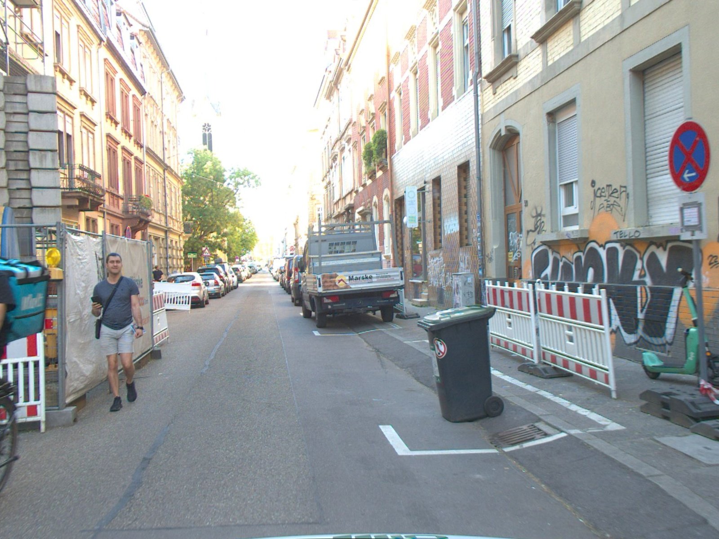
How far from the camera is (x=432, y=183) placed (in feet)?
71.3

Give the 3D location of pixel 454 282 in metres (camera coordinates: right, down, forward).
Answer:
(2.32, 0.30, 17.70)

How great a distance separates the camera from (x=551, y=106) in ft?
41.5

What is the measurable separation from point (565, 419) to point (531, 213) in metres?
7.69

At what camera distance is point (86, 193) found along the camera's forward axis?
24.7 meters

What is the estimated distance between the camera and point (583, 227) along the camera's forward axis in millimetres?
11207

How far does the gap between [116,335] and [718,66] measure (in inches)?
287

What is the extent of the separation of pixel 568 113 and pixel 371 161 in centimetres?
2119

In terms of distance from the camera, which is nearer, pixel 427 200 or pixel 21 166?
pixel 21 166

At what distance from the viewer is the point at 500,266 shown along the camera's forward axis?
52.8 feet

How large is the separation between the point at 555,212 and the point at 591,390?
5.56 meters

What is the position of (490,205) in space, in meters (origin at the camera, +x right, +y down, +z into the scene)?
(2.94, -1.36, 16.36)

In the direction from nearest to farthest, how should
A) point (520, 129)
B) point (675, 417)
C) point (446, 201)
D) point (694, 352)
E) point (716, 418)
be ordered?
point (716, 418), point (675, 417), point (694, 352), point (520, 129), point (446, 201)

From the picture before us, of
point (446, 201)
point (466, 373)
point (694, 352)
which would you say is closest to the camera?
point (466, 373)

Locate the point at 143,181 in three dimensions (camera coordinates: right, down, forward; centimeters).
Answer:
(-1257, -491, 4211)

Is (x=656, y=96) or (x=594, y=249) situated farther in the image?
(x=594, y=249)

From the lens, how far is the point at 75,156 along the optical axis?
26.9 metres

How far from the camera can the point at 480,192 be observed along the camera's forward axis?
16.6m

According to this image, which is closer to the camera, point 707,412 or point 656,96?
point 707,412

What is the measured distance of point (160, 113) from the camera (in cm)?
4897

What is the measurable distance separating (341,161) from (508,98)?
32343mm

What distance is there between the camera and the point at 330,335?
15918mm

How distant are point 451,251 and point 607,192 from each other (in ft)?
30.8
